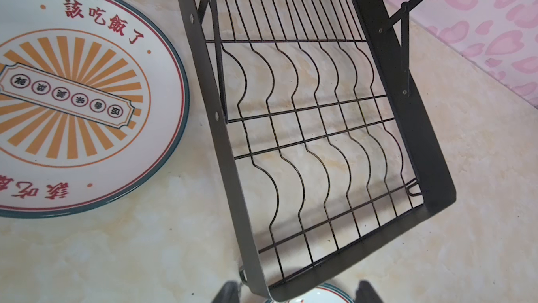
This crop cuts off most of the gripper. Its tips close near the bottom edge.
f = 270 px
1. The rack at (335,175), left of the hand or right of it?
Right
2. At what distance from the camera does the rack appear?
0.344 m
